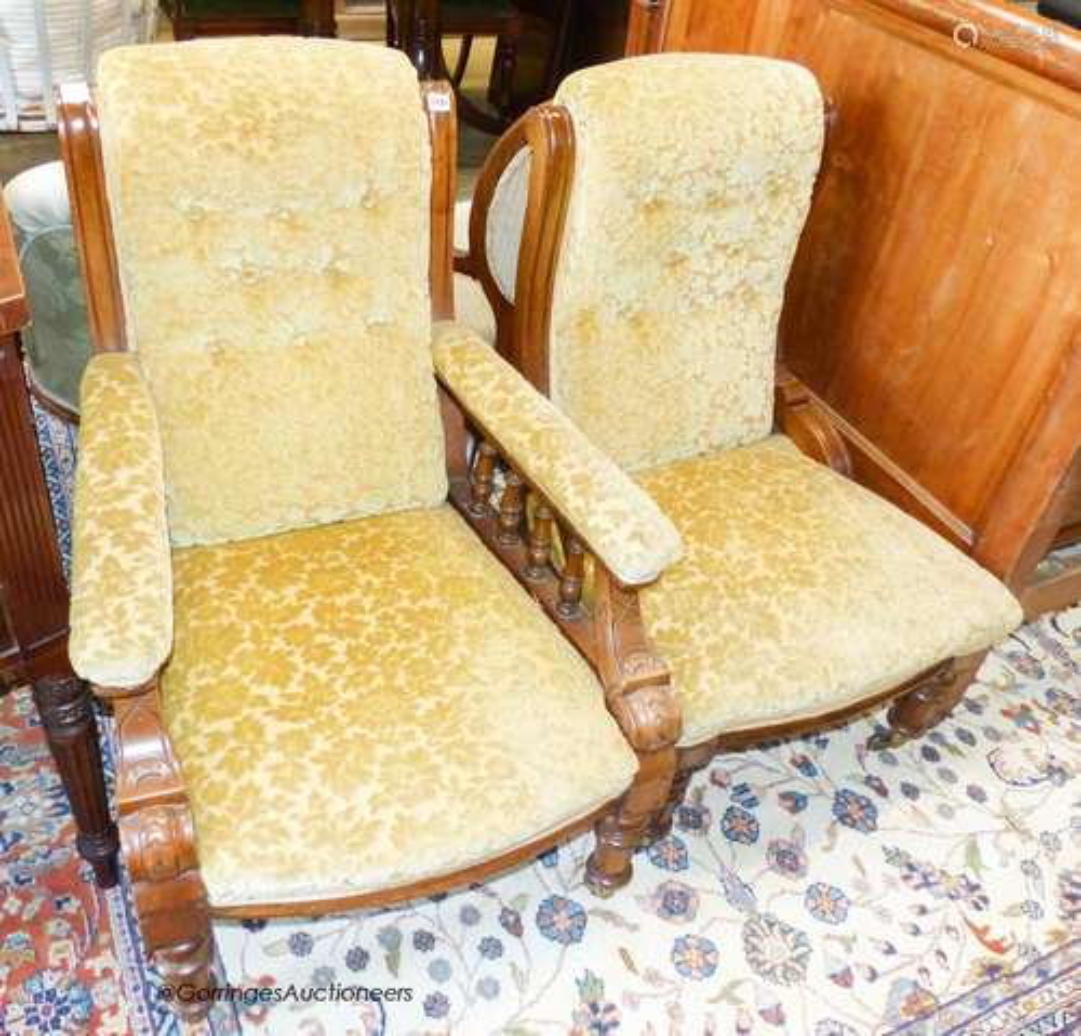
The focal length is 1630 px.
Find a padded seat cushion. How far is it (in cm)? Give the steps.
Position in the image: (375, 710)
Edge pixels: (163, 693), (621, 736)
Apparent size = √((621 - 163)² + (736 - 693)²) = 460 px
True size ≈ 52.3 cm
Depth = focal length · true size / apparent size = 1630 · 52.3 / 460 = 185.3 cm
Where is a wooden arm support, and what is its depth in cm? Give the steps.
Position in the image: (565, 589)
Edge pixels: (444, 390), (677, 736)
Apparent size = √((677 - 444)² + (736 - 390)²) = 417 px
True size ≈ 50.4 cm
Depth = focal length · true size / apparent size = 1630 · 50.4 / 417 = 197.0 cm
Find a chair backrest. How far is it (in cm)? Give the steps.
Position in the image: (277, 275)
Edge pixels: (243, 42), (312, 522)
Apparent size = √((312 - 243)² + (522 - 42)²) = 485 px
True size ≈ 58.3 cm
Depth = focal length · true size / apparent size = 1630 · 58.3 / 485 = 195.9 cm
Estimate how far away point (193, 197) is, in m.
1.879
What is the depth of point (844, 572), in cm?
212.9
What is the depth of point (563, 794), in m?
1.826
